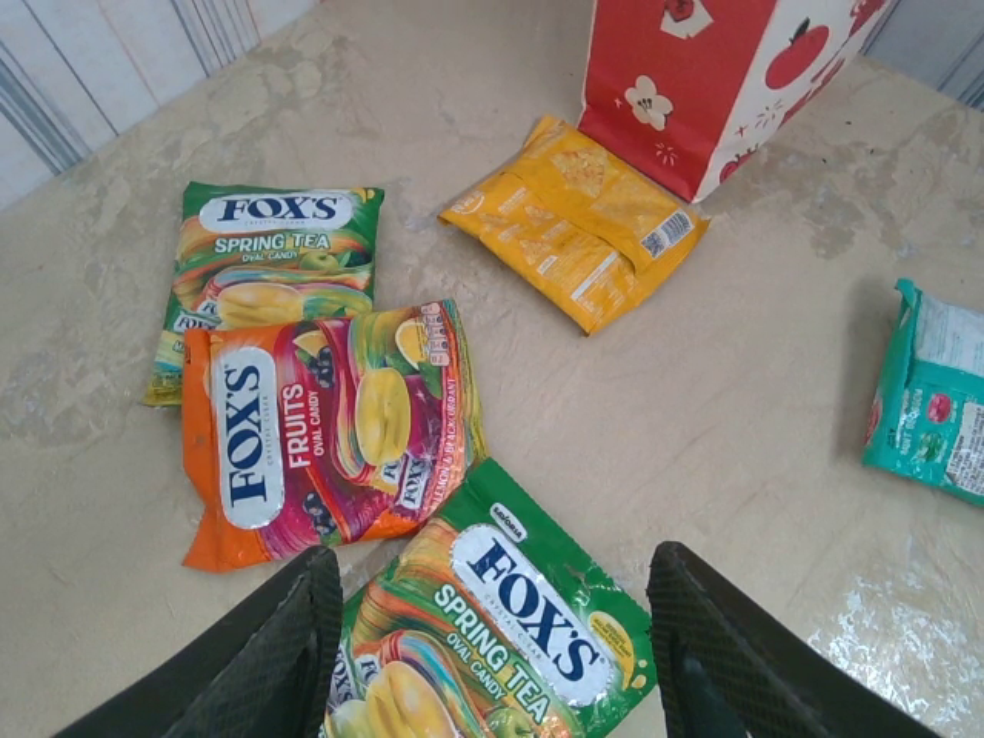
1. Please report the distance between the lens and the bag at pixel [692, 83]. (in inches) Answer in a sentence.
The distance from the camera to the bag at pixel [692, 83] is 14.4 in.
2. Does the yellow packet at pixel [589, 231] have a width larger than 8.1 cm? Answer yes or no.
yes
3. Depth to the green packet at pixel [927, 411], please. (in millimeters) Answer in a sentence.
The range from the camera to the green packet at pixel [927, 411] is 336 mm.
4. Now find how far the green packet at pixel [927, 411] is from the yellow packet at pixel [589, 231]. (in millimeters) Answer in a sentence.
A straight line from the yellow packet at pixel [589, 231] to the green packet at pixel [927, 411] would be 224 mm long.
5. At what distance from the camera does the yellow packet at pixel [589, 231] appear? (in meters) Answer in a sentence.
The camera sees the yellow packet at pixel [589, 231] at a depth of 0.400 m.
